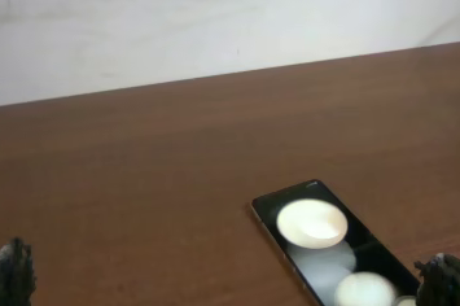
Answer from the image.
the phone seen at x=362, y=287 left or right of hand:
Right.
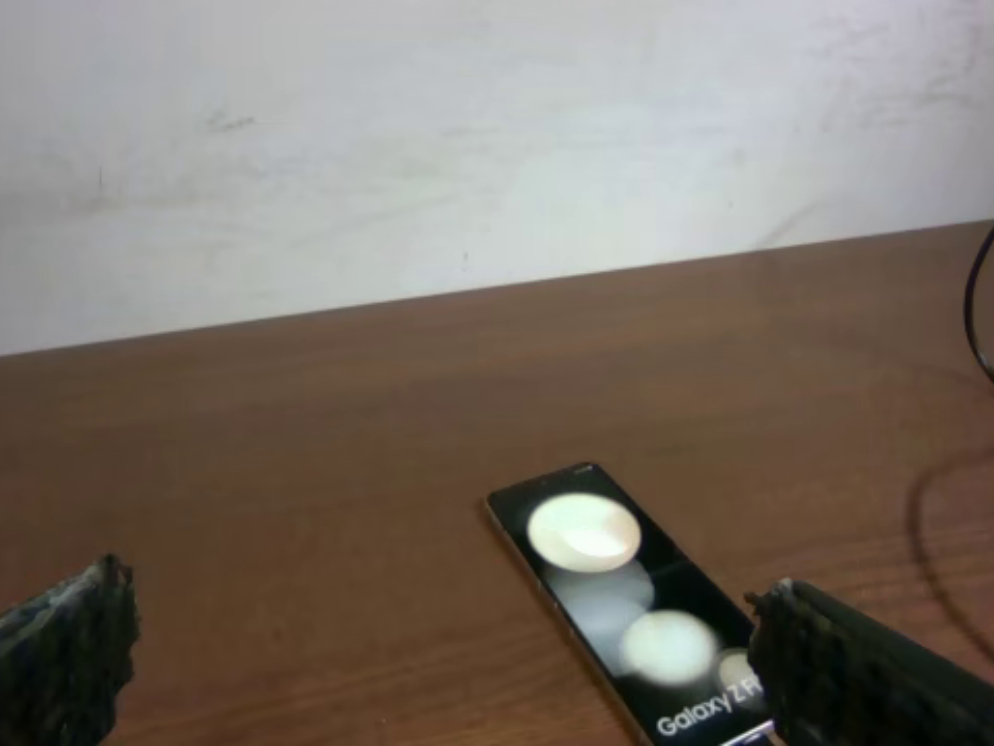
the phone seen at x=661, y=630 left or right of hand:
Right.
